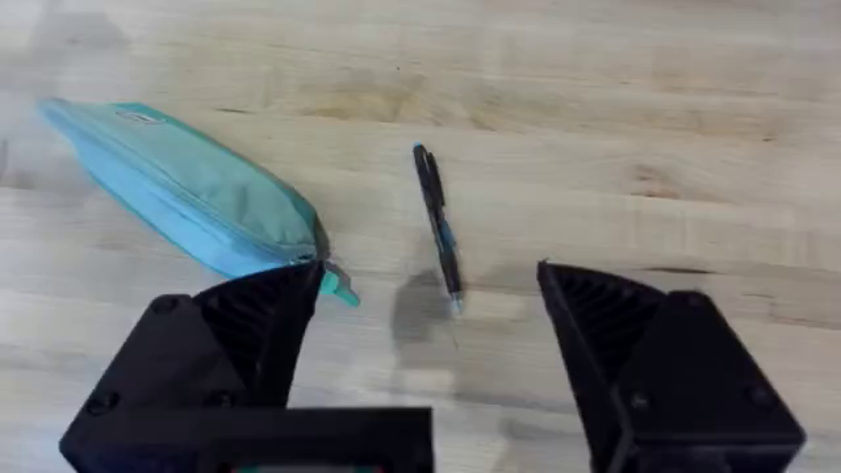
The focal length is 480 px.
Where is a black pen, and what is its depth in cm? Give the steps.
Location: (425, 159)
Edges: (421, 145), (462, 309)
Span in the image = √((462 − 421)² + (309 − 145)²) = 169 px
True span ≈ 14.3 cm
Depth = focal length × true span / span in the image = 480 × 14.3 / 169 = 40.6 cm
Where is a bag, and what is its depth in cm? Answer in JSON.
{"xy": [214, 202], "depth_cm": 33.4}
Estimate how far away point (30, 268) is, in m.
0.428
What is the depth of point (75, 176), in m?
0.437
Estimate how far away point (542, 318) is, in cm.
39.0
